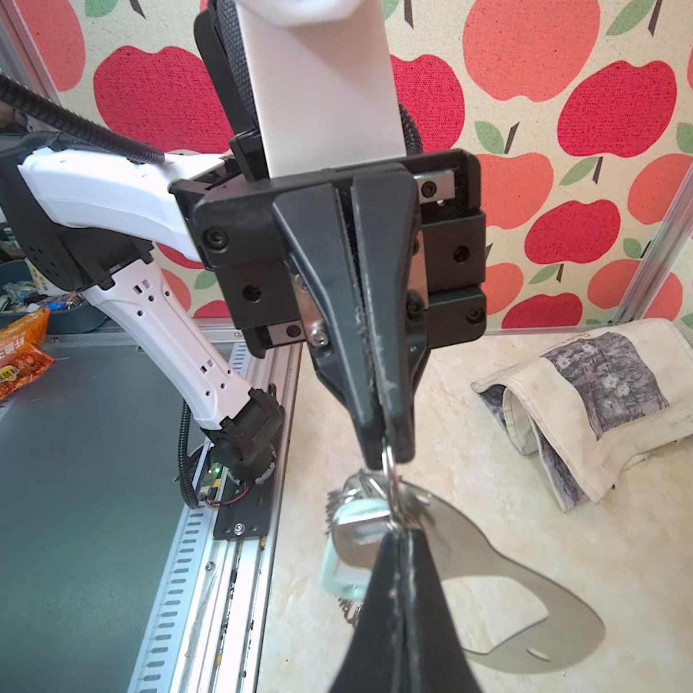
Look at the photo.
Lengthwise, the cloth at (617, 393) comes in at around 0.348 meters.
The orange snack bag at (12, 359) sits 0.648 meters from the camera.
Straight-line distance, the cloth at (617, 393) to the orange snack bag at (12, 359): 1.004 meters.
